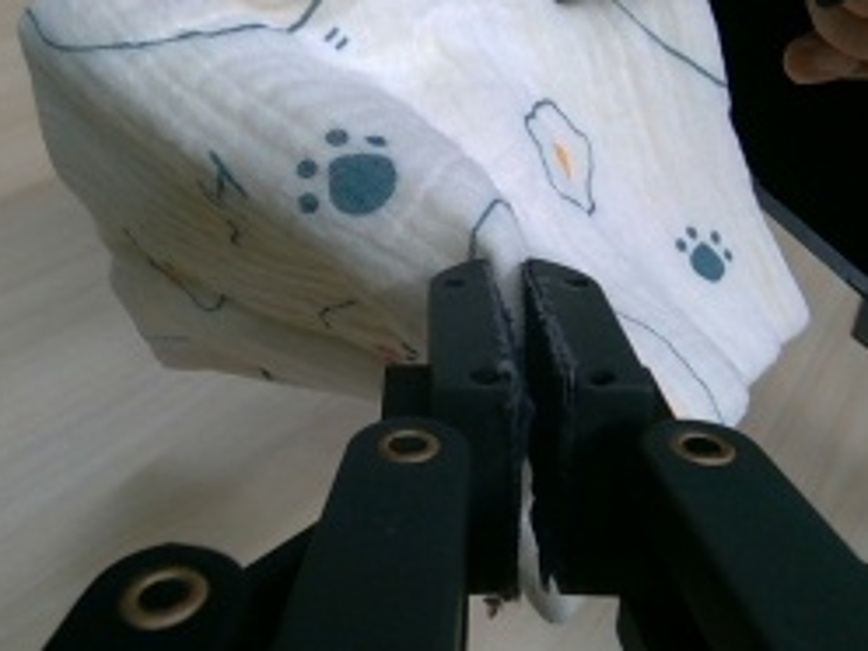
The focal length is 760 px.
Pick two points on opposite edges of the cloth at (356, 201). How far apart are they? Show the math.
Real size ≈ 16.2 cm
Edges: (112, 280), (722, 85)
Size in the image = √((722 − 112)² + (280 − 85)²) = 640 px
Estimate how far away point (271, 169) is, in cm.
11.7
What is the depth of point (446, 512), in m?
0.061
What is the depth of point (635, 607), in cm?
7.6
